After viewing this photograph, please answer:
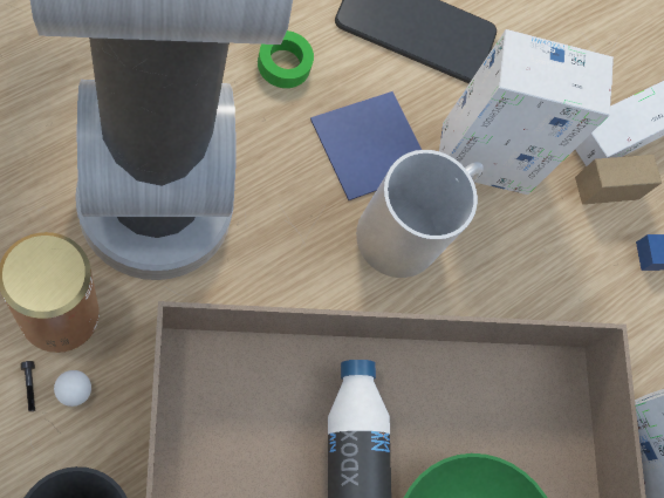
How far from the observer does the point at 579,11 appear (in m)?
0.974

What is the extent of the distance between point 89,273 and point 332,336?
23.6 centimetres

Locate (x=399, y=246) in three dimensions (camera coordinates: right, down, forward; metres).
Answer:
(0.058, -0.002, 0.763)

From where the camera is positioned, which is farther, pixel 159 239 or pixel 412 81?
pixel 412 81

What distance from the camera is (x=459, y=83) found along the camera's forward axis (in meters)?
0.915

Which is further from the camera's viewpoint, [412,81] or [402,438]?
[412,81]

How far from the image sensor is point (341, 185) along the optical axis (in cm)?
85.1

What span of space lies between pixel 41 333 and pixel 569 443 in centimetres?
46.9

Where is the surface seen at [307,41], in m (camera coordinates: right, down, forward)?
(-0.024, -0.202, 0.874)

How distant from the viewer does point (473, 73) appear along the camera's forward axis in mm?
912

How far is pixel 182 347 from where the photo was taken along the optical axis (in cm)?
76.9

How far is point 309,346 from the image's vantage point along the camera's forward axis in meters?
0.791

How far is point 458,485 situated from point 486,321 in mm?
144

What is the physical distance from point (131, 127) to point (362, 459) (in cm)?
32.9

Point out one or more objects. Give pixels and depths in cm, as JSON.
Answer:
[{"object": "can", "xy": [49, 291], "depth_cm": 64.4}, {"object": "bolt", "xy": [29, 386], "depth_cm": 72.9}, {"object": "box", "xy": [527, 110], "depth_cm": 74.3}]

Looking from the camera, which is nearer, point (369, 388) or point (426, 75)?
point (369, 388)

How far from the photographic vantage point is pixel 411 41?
2.986 feet

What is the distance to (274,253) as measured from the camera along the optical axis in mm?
816
